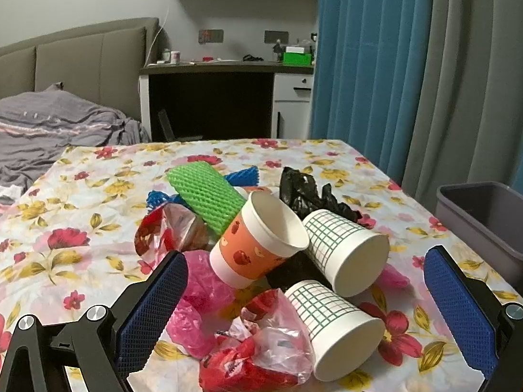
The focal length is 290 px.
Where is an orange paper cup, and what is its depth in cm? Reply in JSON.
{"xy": [257, 238], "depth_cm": 23.4}
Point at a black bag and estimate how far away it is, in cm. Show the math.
Position in the image: (309, 193)
Edge pixels: (279, 184), (357, 222)
Size in pixels = √((357 - 279)² + (222 - 184)²) = 87 px
Physical size ≈ 10.5 cm
Depth = focal length × physical size / size in pixels = 290 × 10.5 / 87 = 35.0 cm
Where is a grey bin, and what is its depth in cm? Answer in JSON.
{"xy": [501, 226], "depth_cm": 53.0}
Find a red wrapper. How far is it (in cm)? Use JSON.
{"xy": [242, 369], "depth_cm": 16.5}
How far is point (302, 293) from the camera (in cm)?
23.3
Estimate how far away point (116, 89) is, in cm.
140.3
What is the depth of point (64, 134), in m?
1.046
